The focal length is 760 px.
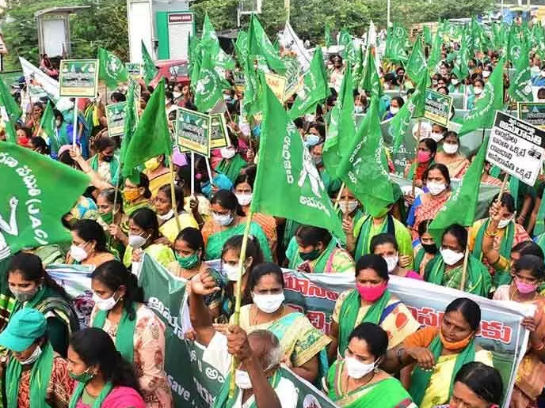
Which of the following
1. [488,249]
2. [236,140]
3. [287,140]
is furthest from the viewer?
[236,140]

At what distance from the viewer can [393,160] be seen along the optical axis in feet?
29.9

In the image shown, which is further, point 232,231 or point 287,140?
point 232,231

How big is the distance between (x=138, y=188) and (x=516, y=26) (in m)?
22.4

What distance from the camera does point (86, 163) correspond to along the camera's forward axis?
769 cm

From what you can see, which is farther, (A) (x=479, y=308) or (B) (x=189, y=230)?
(B) (x=189, y=230)

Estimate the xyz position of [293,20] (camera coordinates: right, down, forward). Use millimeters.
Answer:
(1048, -9203, 38047)

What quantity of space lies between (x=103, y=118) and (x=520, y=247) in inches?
327

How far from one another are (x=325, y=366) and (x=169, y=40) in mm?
22065

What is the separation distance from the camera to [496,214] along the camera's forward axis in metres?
5.33

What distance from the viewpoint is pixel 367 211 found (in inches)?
217

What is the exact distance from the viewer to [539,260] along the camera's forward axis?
4.26m

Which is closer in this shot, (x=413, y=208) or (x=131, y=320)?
(x=131, y=320)

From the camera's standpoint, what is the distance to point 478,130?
9.79m

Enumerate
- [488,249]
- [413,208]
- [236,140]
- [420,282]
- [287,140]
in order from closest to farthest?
[287,140] → [420,282] → [488,249] → [413,208] → [236,140]

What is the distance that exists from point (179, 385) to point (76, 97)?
20.1ft

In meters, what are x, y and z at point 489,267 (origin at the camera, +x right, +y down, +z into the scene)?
(1.53, 0.45, 5.41)

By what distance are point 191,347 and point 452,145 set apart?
4854 mm

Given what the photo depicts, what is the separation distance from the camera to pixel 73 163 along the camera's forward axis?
7830mm

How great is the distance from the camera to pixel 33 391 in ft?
11.6

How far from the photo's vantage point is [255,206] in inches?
135

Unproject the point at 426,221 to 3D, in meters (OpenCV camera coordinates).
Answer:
(1.16, 0.13, 5.79)

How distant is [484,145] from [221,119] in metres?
3.15
